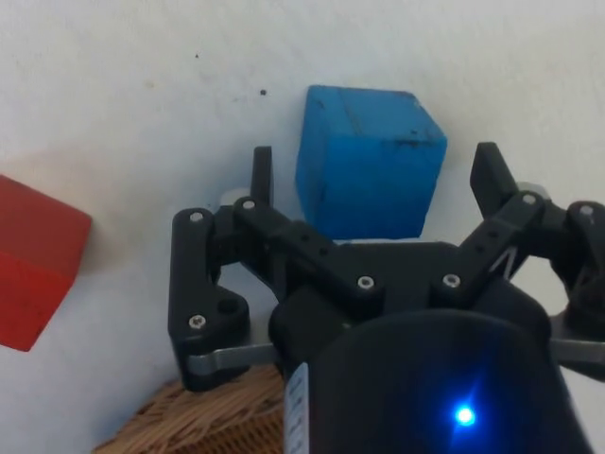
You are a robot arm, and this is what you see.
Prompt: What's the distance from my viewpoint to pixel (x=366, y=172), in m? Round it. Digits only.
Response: 0.22

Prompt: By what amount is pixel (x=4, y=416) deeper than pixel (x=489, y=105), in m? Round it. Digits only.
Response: 0.07

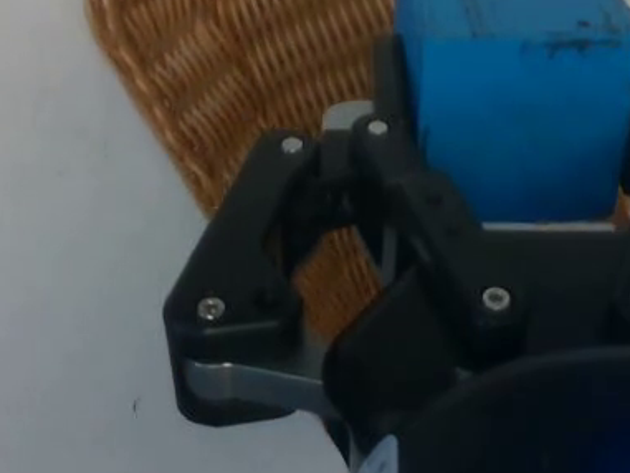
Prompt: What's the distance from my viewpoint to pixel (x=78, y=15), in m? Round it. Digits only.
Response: 0.47

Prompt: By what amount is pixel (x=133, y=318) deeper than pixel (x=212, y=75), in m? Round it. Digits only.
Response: 0.12

